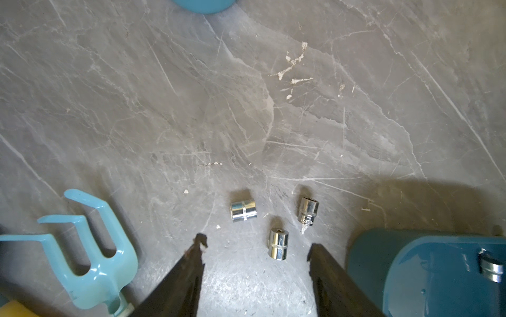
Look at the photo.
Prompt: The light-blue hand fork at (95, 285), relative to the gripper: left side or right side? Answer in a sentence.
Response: The lateral correction needed for the light-blue hand fork at (95, 285) is to the left.

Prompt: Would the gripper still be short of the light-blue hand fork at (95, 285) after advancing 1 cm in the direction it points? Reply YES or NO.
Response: YES

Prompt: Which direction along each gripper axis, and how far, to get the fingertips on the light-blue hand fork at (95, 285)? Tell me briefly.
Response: Go 14.7 cm left, 8.9 cm down and 3.3 cm forward.

